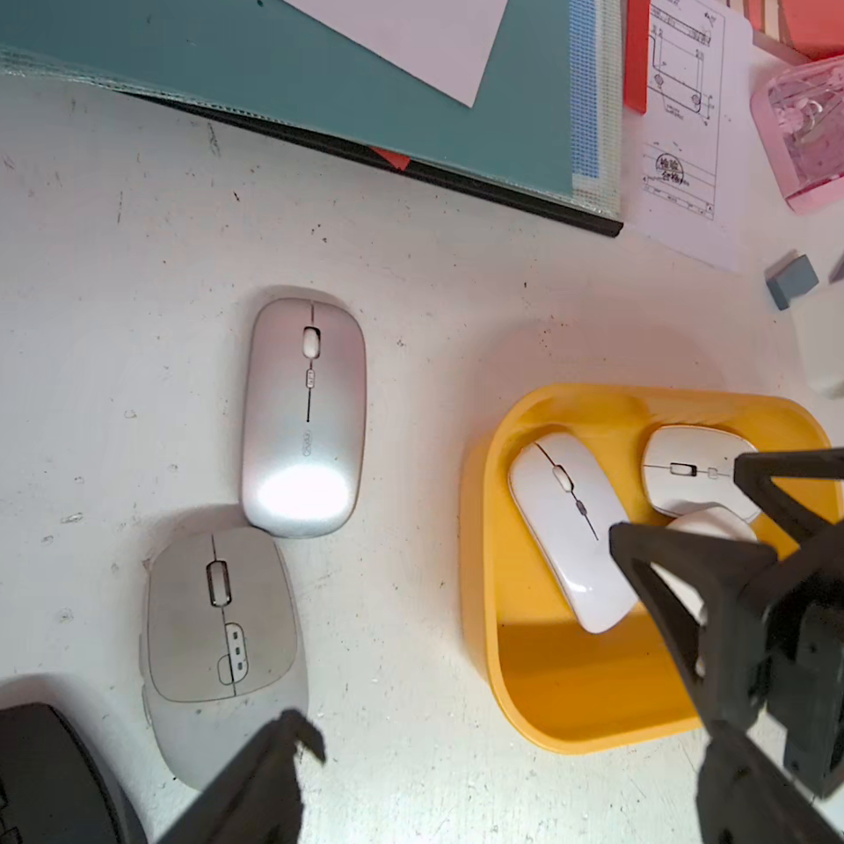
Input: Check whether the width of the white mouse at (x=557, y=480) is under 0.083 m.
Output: yes
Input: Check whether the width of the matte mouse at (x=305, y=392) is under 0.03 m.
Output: no
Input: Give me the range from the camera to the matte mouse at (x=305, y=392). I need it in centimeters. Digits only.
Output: 28.3
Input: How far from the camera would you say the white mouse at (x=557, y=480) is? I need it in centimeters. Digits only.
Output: 32.9
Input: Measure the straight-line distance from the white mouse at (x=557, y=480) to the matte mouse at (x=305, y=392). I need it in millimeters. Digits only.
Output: 141
